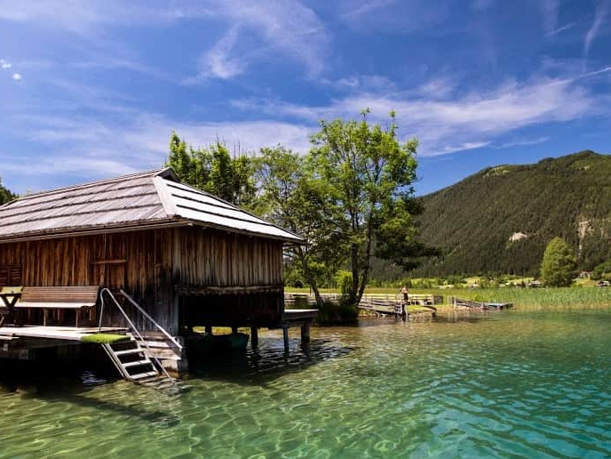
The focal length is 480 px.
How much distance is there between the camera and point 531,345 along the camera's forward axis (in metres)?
23.0

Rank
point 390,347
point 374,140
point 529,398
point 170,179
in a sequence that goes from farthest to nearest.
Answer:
point 374,140 > point 390,347 > point 170,179 > point 529,398

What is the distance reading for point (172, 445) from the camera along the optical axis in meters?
8.31

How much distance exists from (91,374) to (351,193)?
29295mm

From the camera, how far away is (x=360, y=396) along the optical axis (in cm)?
1256

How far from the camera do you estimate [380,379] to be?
14834mm

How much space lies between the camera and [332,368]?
16.7 meters

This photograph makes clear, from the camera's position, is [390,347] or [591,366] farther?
[390,347]

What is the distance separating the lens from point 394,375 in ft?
50.7

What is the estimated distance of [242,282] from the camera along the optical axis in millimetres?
18114

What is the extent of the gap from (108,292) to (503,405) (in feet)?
38.6

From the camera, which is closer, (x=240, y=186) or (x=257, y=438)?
(x=257, y=438)

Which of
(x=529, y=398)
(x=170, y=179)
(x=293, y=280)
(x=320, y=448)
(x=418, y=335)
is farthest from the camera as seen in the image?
(x=293, y=280)

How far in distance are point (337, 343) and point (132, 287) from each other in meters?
12.1

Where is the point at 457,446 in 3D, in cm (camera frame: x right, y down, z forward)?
(266, 384, 900)

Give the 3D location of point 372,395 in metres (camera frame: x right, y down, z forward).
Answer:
(1.66, 4.25, 12.70)

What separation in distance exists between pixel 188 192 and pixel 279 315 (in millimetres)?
5988

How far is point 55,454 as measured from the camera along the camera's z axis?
302 inches

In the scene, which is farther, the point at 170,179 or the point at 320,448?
the point at 170,179

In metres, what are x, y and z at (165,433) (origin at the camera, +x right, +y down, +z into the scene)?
(-2.69, 3.88, 8.96)

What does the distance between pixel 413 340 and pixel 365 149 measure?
20435 millimetres

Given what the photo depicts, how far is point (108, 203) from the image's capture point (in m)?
16.6

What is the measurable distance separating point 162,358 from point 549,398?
34.5 feet
